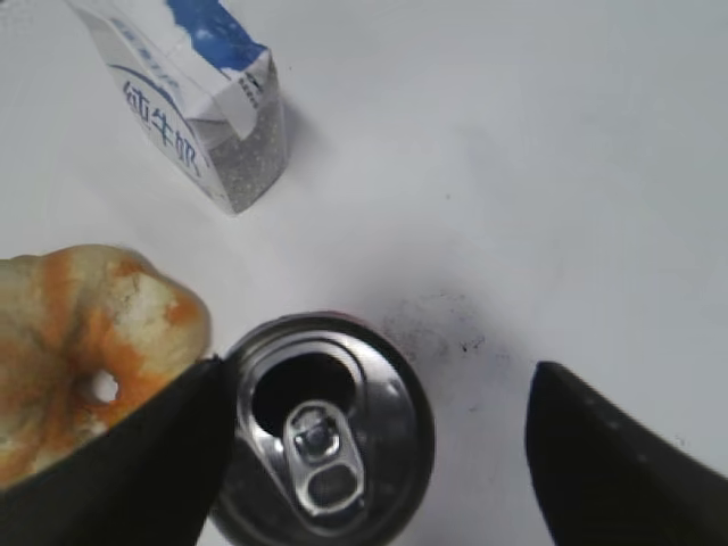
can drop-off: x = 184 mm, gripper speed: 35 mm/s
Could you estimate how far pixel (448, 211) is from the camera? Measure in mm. It's about 297 mm away.
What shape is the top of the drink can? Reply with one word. Round
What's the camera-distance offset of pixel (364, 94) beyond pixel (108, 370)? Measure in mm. Something like 63 mm.
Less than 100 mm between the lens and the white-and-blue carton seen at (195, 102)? No
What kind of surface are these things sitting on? They are on a plain white surface with a few dark smudges.
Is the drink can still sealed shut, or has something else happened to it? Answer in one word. Opened
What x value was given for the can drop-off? The x value given for the can drop-off is 184 mm.
